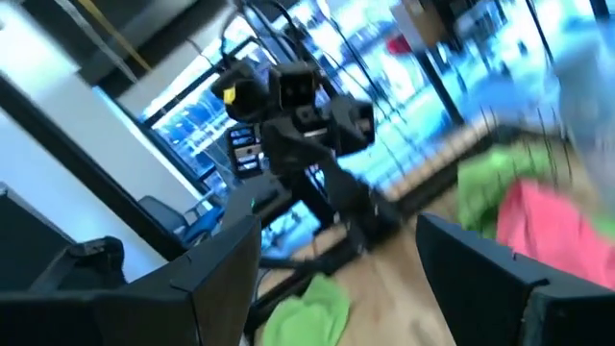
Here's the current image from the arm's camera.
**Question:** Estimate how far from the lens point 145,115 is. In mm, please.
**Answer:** 3496

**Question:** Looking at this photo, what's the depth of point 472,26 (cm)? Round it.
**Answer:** 209

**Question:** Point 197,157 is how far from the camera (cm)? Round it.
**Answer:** 372

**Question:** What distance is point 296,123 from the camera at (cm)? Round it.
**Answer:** 36

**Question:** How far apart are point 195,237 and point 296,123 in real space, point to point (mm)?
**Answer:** 3113

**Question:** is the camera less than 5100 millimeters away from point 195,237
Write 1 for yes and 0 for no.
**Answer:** 1

